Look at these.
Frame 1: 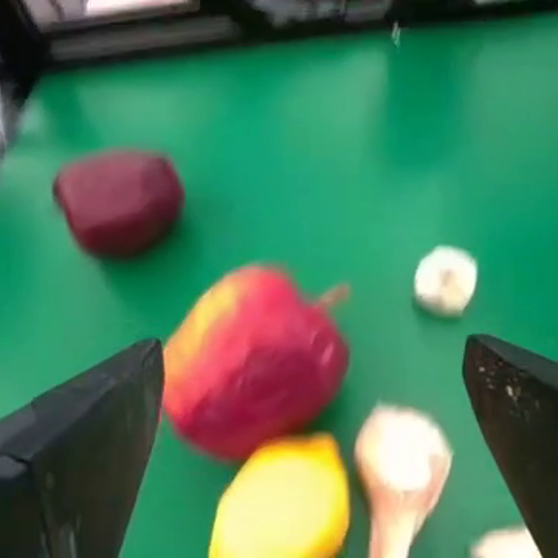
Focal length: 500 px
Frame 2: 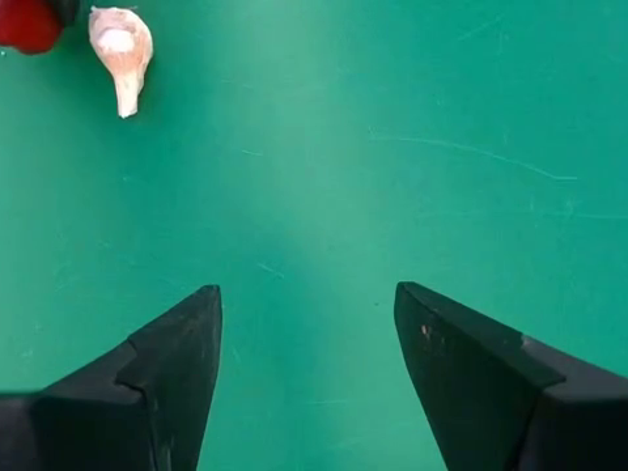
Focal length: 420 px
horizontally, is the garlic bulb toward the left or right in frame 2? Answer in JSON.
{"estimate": "left"}
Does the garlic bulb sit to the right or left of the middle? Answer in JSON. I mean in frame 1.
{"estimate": "right"}
